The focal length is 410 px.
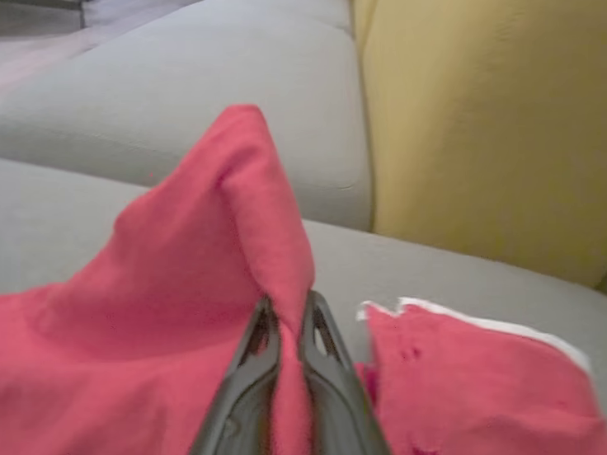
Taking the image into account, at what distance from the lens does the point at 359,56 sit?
120.0cm

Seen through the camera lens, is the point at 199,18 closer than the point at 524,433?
No

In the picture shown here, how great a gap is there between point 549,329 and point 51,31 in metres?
2.232

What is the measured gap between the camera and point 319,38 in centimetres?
110.6

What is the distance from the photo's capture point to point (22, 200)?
325 millimetres

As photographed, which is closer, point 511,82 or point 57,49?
point 511,82

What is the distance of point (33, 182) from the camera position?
35.2 cm

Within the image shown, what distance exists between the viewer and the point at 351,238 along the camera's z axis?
39.3 centimetres

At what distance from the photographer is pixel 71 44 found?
1.741 metres

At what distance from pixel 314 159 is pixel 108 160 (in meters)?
0.285

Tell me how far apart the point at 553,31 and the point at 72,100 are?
1.940 ft

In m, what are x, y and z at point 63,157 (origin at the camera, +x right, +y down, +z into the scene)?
(-0.329, -0.097, 0.545)

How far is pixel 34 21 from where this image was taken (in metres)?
1.899

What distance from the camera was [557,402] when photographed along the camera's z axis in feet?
0.735

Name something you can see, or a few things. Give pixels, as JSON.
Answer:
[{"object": "red cloth", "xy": [87, 384]}]

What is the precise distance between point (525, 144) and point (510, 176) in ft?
0.130

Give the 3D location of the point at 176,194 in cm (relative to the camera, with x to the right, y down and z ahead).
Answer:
(-3.4, -0.9, 11.0)

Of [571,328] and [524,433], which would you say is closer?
[524,433]
